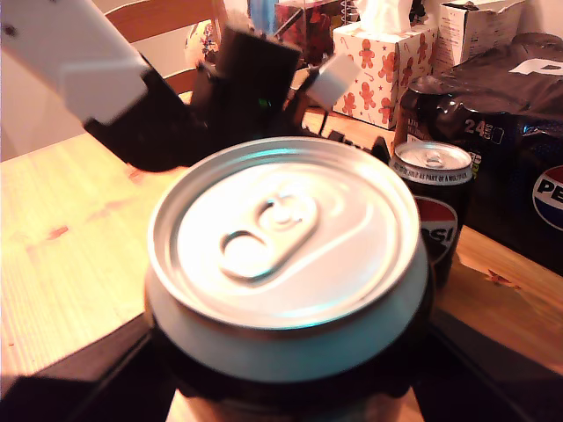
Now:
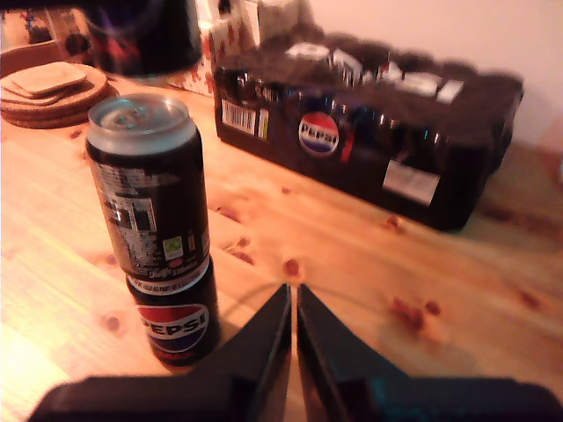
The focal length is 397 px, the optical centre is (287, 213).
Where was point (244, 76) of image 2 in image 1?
[448, 103]
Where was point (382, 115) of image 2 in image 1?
out of view
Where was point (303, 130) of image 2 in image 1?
[543, 190]
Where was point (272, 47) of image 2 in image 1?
[487, 66]
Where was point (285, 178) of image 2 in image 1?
[494, 257]
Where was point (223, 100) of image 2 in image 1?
[410, 135]
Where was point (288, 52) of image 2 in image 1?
[516, 71]
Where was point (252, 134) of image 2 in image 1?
hidden
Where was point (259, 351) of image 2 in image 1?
on the gripper
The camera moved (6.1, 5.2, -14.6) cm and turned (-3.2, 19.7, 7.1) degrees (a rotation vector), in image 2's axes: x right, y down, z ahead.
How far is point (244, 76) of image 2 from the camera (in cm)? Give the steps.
In image 1: (448, 103)
Lens distortion: small
With the camera's turn undone = (448, 103) rotated by (3.2, -19.7, -7.1) degrees = (290, 77)
Disparity in x = 290 − 244 = 46 px
Pixels from centre = 290 − 287 = 3 px
Depth = (focal length × move right − pixels from centre × move ahead) / disparity = (397 × 6.1 − 3 × (-14.6)) / 46 = (2421.7 − (-43.8)) / 46 = 2465.5 / 46 = 53.6 cm
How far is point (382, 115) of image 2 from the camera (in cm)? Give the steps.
In image 1: out of view, so can't triangulate
Depth by eye ≈ 46.6 cm
